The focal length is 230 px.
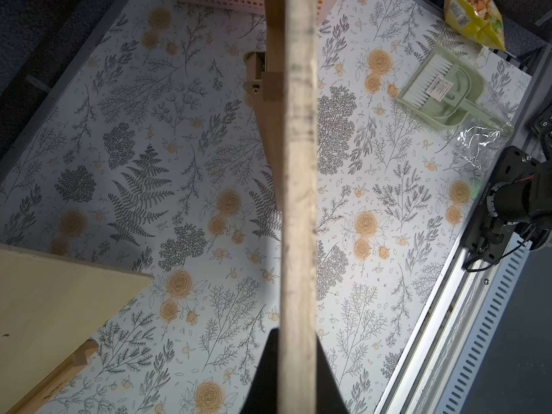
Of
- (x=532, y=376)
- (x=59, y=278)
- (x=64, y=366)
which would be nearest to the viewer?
(x=59, y=278)

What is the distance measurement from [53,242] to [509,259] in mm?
773

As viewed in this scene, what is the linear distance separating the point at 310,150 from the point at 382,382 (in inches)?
18.08

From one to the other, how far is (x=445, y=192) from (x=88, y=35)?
0.691 meters

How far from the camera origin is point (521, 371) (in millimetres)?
376

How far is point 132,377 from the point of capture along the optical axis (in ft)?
1.252

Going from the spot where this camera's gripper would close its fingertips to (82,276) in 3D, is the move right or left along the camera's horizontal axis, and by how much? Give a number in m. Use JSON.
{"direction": "left", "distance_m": 0.214}

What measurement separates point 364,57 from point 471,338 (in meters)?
0.503

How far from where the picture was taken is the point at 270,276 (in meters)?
0.391

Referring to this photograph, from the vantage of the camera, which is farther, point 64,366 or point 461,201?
point 461,201

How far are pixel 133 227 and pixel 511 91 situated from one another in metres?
0.720

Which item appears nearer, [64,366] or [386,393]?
[64,366]

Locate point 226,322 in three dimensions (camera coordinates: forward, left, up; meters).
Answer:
(0.387, 0.079, -0.177)

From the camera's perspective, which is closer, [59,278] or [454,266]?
[59,278]

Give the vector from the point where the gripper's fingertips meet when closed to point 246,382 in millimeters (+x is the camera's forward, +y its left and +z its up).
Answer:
(284, 53, -215)

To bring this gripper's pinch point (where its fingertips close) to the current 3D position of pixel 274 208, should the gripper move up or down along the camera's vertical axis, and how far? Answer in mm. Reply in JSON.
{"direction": "up", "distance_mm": 48}

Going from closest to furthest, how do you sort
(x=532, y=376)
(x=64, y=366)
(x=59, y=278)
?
(x=59, y=278) < (x=64, y=366) < (x=532, y=376)

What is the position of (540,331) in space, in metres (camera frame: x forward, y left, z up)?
(0.380, -0.463, -0.204)

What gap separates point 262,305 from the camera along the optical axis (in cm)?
38.8

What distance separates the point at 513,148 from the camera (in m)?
0.396

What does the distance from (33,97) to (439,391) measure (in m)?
0.822

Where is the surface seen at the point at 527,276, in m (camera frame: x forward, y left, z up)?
(0.387, -0.448, -0.116)

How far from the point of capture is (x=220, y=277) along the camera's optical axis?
1.287 feet

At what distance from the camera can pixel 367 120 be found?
16.14 inches

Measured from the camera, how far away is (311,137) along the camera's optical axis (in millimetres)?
63

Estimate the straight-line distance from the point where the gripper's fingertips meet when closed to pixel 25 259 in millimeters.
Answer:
249

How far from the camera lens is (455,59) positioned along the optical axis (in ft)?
1.311
